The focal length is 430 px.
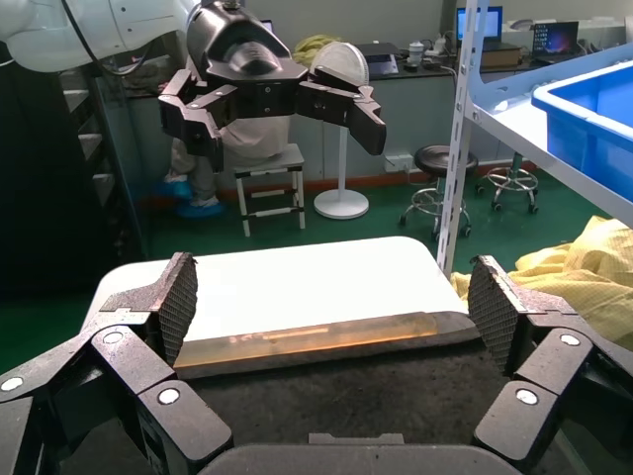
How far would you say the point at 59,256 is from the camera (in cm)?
189.2

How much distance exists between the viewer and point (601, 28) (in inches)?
112.52

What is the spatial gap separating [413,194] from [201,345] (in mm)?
2265

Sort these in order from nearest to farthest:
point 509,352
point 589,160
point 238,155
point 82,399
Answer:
1. point 82,399
2. point 509,352
3. point 589,160
4. point 238,155

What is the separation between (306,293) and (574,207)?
8.060ft

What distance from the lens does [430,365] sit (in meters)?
0.538

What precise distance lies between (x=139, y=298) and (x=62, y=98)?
5.745ft

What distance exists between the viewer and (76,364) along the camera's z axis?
98mm

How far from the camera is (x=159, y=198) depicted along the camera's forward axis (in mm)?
2563

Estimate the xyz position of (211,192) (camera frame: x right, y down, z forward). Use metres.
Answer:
(-0.611, -0.261, 2.495)

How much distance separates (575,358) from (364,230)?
7.523ft

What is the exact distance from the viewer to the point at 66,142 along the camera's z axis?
1634mm

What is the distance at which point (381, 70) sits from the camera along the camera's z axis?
246.7 centimetres

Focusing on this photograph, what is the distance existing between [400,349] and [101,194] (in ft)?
5.472

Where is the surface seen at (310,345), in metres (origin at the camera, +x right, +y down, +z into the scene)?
(-0.009, 0.142, 0.565)

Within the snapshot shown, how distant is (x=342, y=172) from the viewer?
7.879ft

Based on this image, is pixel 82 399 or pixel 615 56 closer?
pixel 82 399

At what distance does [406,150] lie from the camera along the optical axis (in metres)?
2.735

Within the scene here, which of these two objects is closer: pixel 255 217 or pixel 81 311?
pixel 81 311

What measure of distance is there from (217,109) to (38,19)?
363mm

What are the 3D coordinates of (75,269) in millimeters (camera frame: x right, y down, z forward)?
(-1100, 147, 1942)

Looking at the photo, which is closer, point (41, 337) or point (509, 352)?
point (509, 352)

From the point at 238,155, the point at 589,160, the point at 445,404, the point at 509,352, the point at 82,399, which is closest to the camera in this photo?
the point at 82,399
